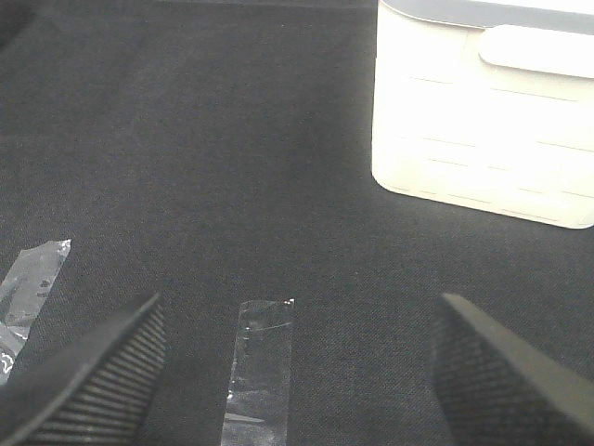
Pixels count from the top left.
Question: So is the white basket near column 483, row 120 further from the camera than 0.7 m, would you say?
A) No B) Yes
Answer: A

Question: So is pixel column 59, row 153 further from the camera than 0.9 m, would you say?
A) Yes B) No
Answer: B

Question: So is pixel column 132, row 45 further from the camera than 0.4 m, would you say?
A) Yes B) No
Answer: A

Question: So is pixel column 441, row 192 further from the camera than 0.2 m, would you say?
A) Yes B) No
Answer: A

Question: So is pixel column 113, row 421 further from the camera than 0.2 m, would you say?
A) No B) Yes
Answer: A

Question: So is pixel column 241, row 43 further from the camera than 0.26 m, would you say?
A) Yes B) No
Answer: A

